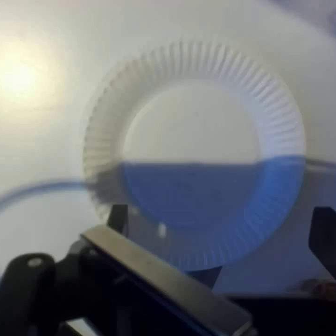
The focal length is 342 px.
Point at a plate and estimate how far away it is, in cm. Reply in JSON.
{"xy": [192, 126], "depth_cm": 33.2}
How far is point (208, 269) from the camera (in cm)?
35.1
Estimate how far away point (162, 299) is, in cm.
8.2
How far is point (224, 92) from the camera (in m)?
0.331
